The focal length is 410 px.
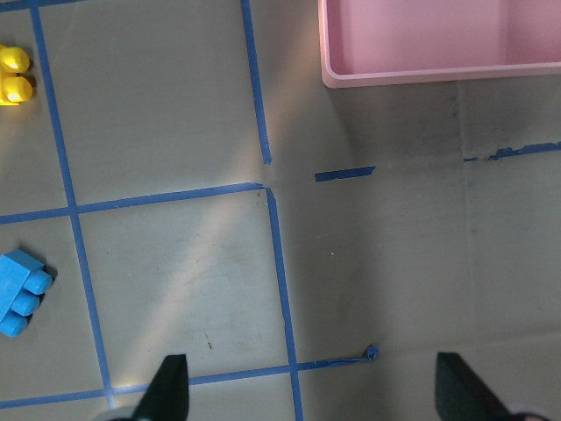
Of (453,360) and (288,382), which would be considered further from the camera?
(288,382)

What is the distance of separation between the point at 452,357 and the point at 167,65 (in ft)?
1.47

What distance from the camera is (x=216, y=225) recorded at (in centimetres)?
50.1

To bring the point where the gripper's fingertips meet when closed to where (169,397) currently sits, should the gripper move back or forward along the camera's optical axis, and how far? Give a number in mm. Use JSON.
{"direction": "back", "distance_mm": 39}

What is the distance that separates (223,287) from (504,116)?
404mm

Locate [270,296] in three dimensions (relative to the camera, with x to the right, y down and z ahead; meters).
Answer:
(-0.018, 0.110, 0.514)

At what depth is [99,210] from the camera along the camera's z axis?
0.50m

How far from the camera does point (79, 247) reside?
502 millimetres

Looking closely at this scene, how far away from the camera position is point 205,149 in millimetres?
489

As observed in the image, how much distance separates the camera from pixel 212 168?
1.615 ft

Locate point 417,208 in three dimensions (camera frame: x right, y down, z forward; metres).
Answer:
(0.166, -0.002, 0.504)

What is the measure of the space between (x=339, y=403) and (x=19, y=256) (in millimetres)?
443

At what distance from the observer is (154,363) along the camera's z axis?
1.715ft

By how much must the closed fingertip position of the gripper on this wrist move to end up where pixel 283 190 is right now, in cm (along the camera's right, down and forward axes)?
(-1.3, -8.2, 33.7)

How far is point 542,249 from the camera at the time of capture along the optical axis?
0.51 meters

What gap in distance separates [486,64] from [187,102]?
1.179ft

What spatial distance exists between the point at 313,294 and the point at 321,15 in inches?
12.91

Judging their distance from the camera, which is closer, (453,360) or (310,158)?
(453,360)

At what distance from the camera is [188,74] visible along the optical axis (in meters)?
0.48

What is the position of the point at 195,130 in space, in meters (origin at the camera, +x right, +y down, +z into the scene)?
(-0.107, -0.095, 0.486)

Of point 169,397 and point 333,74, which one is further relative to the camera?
point 333,74

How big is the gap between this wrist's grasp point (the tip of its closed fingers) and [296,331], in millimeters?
373

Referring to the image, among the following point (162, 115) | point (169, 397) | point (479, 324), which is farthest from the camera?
point (479, 324)

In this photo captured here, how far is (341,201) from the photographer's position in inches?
19.70

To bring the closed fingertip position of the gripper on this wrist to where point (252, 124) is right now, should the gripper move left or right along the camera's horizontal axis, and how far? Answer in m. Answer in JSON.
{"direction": "left", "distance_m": 0.051}

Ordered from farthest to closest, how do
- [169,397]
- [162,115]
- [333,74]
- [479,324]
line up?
[479,324], [162,115], [333,74], [169,397]

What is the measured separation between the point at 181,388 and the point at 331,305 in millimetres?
399
